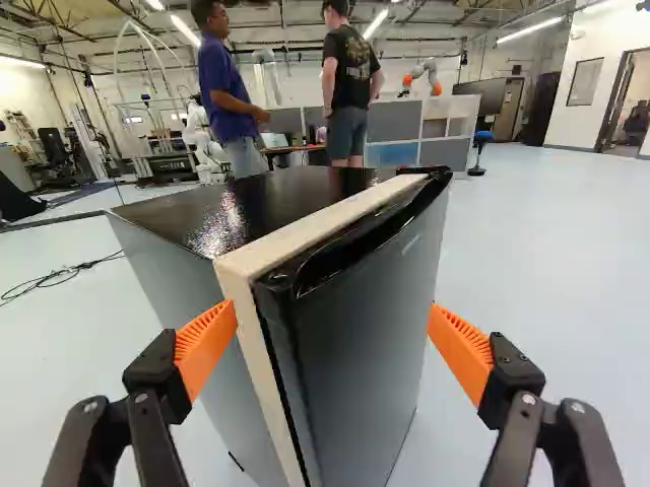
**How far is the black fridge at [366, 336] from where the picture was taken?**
The camera is 30.2 cm from the black fridge at [366, 336].

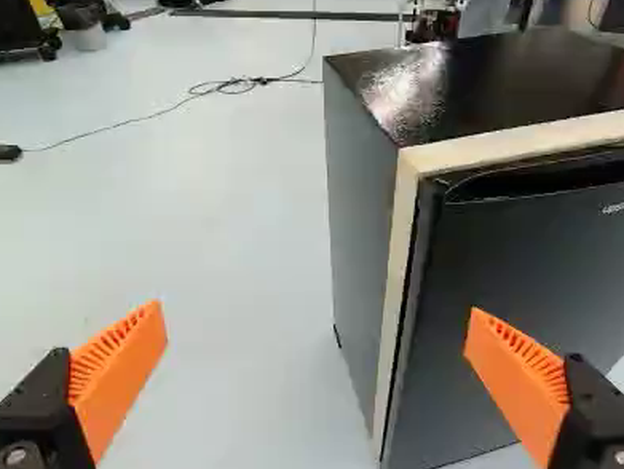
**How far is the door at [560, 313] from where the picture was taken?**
The camera is 53.3 cm from the door at [560, 313].

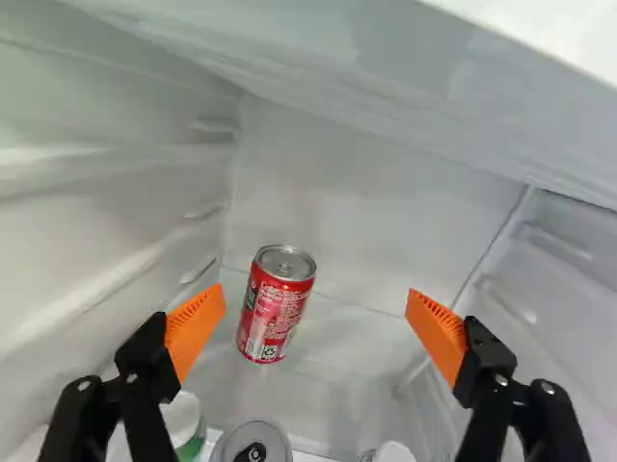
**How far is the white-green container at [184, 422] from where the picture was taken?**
The camera is 19.2 cm from the white-green container at [184, 422].

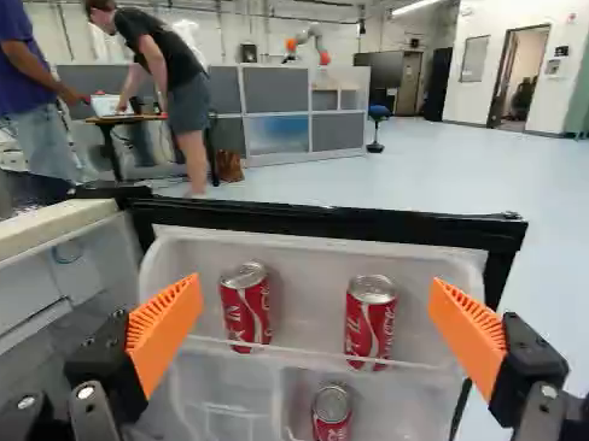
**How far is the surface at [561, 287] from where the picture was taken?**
The camera is 138.7 cm from the surface at [561, 287].

